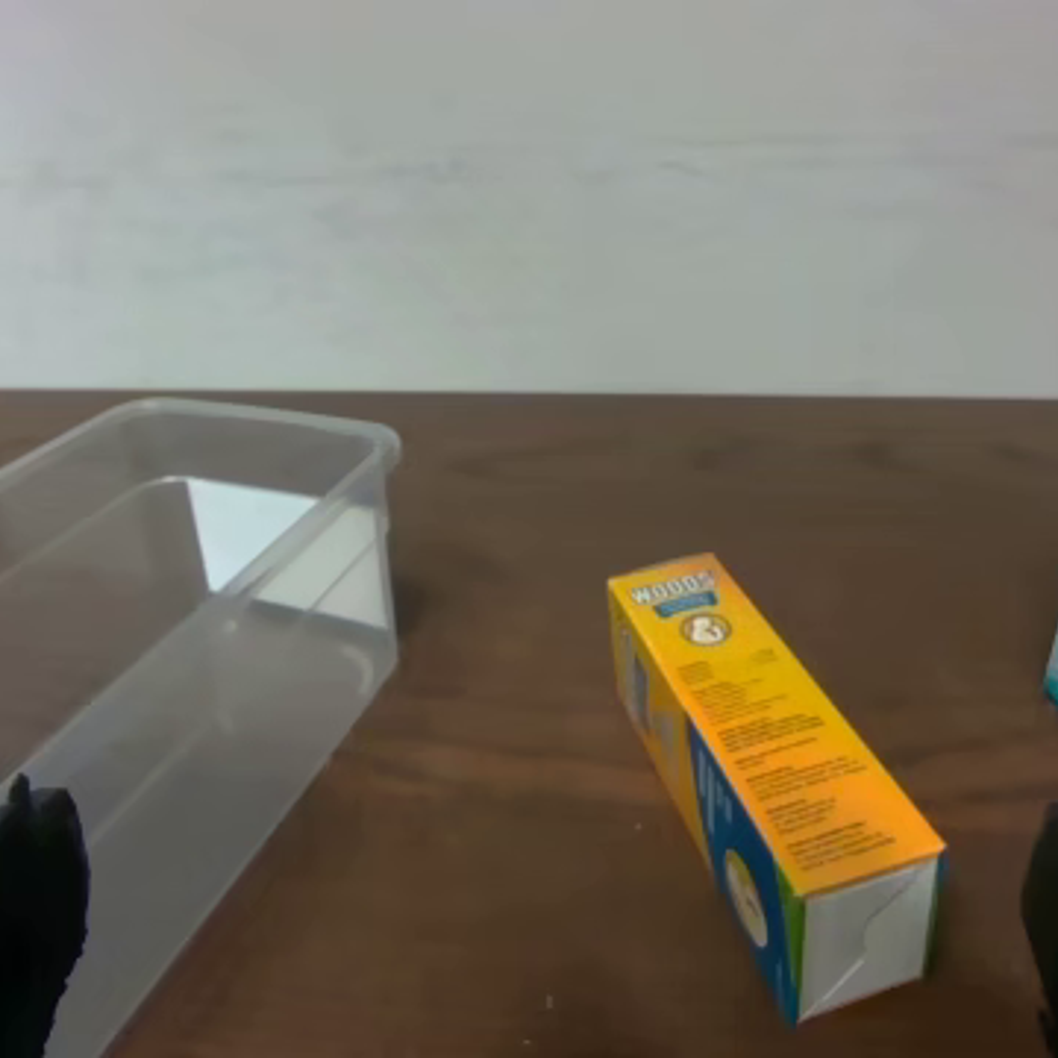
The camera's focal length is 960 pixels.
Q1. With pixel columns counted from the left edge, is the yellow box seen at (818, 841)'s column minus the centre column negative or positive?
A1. positive

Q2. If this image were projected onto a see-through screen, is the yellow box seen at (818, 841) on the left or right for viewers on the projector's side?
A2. right

